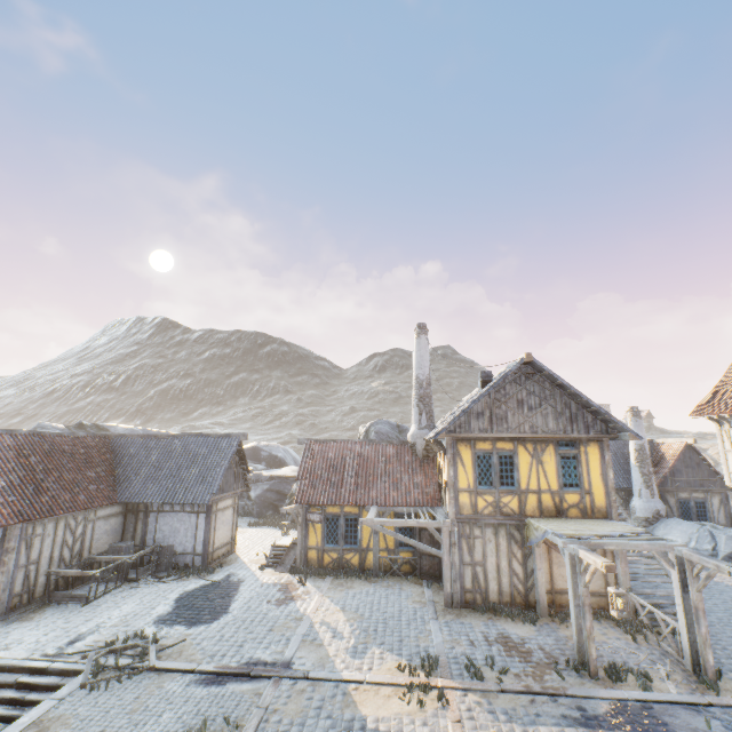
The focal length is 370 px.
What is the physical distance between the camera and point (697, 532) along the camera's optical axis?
19.3 m

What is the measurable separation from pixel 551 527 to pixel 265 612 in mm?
9833

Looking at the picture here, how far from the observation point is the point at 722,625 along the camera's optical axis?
11812 mm

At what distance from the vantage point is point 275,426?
79.3 metres

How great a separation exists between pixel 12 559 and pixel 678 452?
32.7 meters

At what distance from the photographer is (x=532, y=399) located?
45.4 feet

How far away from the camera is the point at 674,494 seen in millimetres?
22406

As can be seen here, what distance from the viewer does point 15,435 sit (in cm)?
1495

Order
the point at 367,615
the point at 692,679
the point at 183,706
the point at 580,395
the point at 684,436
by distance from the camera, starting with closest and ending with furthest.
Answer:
the point at 183,706 < the point at 692,679 < the point at 367,615 < the point at 580,395 < the point at 684,436

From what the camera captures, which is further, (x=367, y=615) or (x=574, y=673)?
(x=367, y=615)

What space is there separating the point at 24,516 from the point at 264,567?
30.3 ft

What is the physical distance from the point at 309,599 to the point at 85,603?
7735 mm

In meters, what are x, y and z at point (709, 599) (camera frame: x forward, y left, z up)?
(13.74, -12.90, -8.78)

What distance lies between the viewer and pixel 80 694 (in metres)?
8.36

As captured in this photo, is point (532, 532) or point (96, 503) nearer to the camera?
point (532, 532)

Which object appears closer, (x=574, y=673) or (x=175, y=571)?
(x=574, y=673)

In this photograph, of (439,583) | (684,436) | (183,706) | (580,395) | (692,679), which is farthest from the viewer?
(684,436)

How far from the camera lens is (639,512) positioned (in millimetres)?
21891

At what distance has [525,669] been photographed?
938 centimetres

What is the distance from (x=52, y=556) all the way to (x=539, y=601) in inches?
688

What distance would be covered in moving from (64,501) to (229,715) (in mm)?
11165

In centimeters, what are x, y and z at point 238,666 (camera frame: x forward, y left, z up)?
(933, 325, -765)

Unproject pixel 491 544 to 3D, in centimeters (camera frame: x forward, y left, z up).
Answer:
(1318, -451, -645)
